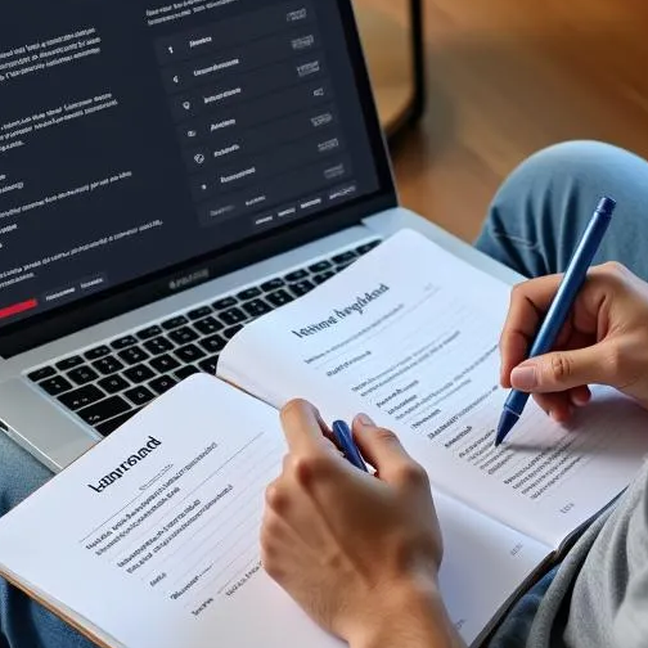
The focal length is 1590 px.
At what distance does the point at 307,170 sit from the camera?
1367 millimetres

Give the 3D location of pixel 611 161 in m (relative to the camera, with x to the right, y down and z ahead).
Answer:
(0.25, -0.14, 1.38)

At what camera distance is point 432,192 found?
2485 millimetres

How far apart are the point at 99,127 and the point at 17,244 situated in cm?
12

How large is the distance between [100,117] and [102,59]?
1.8 inches

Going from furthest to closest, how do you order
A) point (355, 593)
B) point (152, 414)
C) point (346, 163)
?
point (346, 163) > point (152, 414) > point (355, 593)

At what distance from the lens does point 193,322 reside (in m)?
1.29

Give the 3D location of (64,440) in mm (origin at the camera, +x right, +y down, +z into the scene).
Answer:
(-186, 84, 1156)

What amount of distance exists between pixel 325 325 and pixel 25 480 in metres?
0.25

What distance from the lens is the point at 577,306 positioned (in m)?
1.14

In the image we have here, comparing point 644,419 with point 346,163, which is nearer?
point 644,419

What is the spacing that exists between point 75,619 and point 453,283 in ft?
1.42

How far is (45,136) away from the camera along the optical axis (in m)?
1.25

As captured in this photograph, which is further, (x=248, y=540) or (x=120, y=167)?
(x=120, y=167)

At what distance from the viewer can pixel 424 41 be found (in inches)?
111

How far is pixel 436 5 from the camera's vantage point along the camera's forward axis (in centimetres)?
298

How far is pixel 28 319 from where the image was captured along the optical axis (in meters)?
1.26

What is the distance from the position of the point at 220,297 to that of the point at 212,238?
0.05m

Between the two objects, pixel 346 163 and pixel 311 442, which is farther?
pixel 346 163

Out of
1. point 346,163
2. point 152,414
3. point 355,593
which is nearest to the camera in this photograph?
point 355,593

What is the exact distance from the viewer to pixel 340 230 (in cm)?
140

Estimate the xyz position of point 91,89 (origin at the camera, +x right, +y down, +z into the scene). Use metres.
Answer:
(-0.18, -0.19, 1.26)

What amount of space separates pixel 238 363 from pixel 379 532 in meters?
0.27
